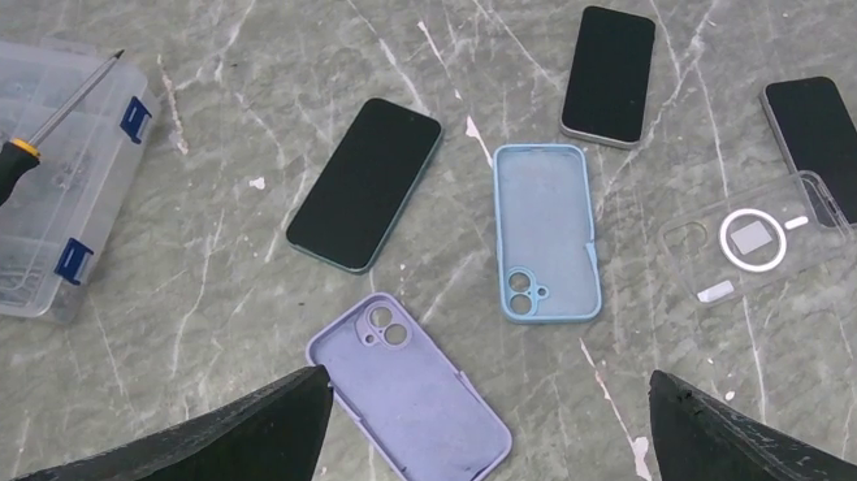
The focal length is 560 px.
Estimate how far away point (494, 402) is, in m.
0.402
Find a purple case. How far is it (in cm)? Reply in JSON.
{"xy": [408, 397], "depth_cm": 39.5}
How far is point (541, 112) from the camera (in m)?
0.484
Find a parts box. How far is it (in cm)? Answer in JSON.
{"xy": [24, 221], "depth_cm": 37.6}
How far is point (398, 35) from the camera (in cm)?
50.1
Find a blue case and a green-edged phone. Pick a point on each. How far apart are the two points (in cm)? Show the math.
Blue case: at (549, 232), depth ≈ 44.4 cm
Green-edged phone: at (366, 183), depth ≈ 44.2 cm
Offset across the image ≈ 14.9 cm
Depth offset = 44.4 - 44.2 = 0.2 cm
Straight-line distance = √(offset across the image² + depth offset²) = √(14.9² + 0.2²) = 14.9 cm
